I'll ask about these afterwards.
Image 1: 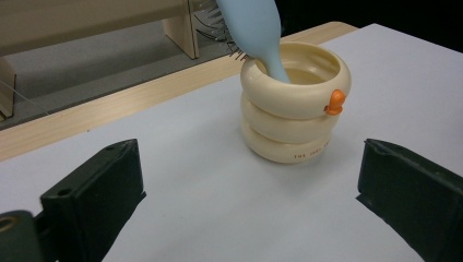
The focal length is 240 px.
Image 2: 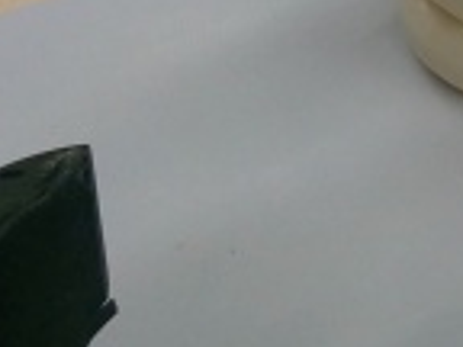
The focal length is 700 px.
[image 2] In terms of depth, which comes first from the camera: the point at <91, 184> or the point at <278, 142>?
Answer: That's the point at <91, 184>.
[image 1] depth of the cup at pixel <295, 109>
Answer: Roughly 198 mm.
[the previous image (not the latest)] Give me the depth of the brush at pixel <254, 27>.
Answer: About 207 mm.
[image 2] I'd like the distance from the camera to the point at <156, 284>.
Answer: Roughly 230 mm.
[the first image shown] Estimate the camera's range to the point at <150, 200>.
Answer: It's roughly 234 mm from the lens.
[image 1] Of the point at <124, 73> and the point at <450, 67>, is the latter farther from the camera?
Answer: no
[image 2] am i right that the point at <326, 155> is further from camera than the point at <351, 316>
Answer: yes
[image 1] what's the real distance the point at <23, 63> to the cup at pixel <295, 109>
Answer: Around 2437 mm, point to point.
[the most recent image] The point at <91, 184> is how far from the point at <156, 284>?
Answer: Around 139 mm, point to point.
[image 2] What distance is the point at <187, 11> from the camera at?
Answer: Roughly 322 mm from the viewpoint.
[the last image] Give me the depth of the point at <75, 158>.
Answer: That's 94 mm.
